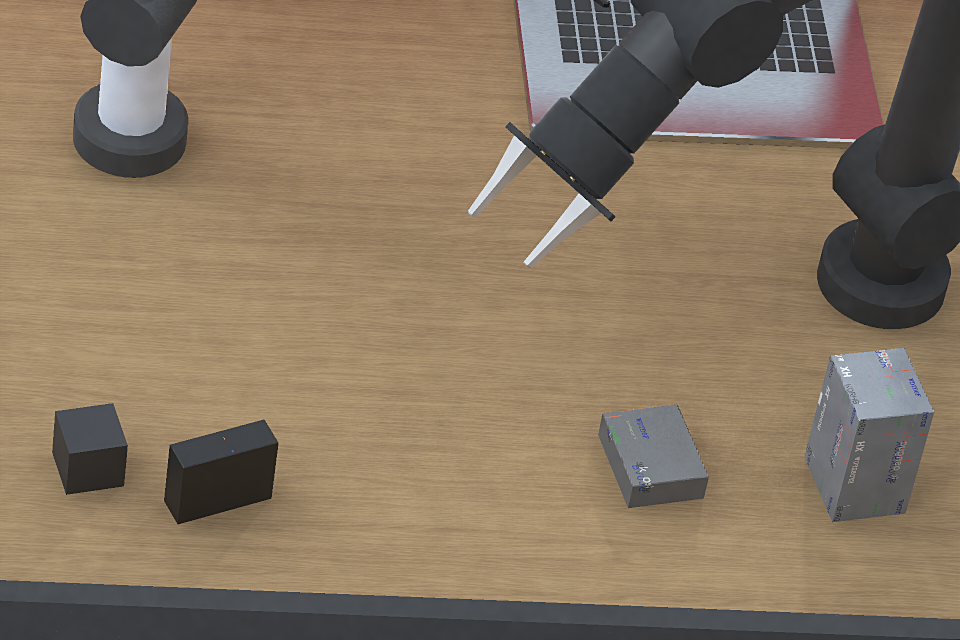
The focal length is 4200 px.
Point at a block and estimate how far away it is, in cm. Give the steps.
Location: (89, 448)
Edges: (83, 407), (95, 489)
Size in pixels = sqrt((95 - 83)**2 + (489 - 407)**2) = 83 px
Real size ~ 7.0 cm
Depth = focal length * real size / size in pixels = 4200 * 7.0 / 83 = 354.2 cm
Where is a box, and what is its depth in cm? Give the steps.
Location: (653, 456)
Edges: (609, 461), (696, 450)
Size in pixels = sqrt((696 - 609)**2 + (461 - 450)**2) = 88 px
Real size ~ 7.5 cm
Depth = focal length * real size / size in pixels = 4200 * 7.5 / 88 = 358.0 cm
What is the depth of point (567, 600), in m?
3.50
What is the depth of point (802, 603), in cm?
353.0
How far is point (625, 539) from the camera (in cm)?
355.7
